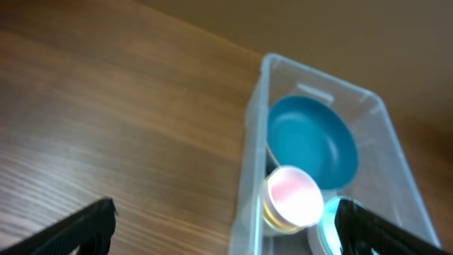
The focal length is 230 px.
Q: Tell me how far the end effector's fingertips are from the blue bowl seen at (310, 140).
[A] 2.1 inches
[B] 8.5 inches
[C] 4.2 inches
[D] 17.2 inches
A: [D]
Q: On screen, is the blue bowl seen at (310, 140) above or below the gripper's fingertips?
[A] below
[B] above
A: [B]
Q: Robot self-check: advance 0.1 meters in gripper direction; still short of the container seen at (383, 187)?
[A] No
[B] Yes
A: [B]
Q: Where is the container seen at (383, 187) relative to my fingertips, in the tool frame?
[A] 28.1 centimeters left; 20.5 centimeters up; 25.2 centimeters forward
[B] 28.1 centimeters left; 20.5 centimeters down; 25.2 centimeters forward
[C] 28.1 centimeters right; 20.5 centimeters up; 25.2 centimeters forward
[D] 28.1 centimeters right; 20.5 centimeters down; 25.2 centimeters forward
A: [D]
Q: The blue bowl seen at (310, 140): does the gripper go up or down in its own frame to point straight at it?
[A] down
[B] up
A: [A]
